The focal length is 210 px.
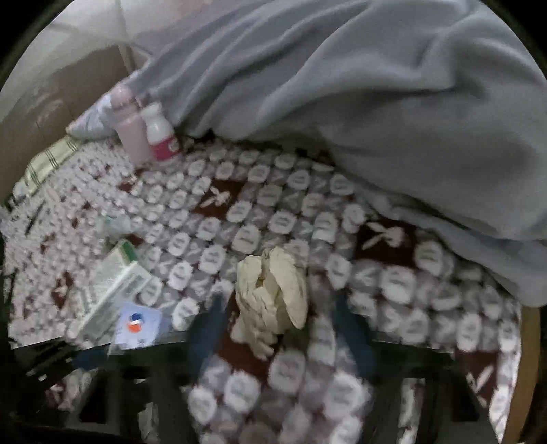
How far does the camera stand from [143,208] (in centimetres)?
24.6

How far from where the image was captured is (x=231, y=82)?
154 mm

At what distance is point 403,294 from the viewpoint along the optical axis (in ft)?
0.391

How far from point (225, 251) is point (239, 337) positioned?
0.077m

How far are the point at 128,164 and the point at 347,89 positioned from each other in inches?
16.57

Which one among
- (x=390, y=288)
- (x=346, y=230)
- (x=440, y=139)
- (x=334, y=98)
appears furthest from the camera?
(x=346, y=230)

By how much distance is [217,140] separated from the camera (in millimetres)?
295

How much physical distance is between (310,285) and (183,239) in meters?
0.139

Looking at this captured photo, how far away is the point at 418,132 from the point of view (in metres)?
0.083

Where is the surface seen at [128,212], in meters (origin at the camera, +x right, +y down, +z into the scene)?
(-0.211, -0.043, 0.248)

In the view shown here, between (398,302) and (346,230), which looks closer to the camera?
(398,302)

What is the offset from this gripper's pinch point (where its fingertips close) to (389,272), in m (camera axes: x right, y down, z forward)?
(0.079, -0.015, 0.002)

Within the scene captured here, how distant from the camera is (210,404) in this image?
0.108 metres

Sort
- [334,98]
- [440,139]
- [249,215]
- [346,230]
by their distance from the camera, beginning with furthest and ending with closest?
[249,215] > [346,230] > [334,98] > [440,139]

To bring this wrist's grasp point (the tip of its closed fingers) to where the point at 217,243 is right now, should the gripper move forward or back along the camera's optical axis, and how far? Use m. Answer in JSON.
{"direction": "forward", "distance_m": 0.061}

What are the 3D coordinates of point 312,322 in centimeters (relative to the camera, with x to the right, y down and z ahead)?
(2.3, 4.9, 11.9)

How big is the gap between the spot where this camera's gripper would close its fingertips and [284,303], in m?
0.024

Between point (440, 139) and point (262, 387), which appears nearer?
point (440, 139)

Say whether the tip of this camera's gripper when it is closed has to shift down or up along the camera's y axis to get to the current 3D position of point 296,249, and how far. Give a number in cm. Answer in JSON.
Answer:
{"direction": "up", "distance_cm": 3.1}

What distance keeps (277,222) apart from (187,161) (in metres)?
0.193

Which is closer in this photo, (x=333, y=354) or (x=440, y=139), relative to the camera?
(x=440, y=139)

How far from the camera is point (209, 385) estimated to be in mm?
117

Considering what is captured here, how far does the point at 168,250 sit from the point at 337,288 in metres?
0.164

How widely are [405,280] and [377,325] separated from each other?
0.125 feet

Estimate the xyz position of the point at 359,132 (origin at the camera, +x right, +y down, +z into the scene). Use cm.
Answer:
(5.8, -7.6, 12.4)

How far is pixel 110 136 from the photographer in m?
0.520

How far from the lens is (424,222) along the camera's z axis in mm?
133
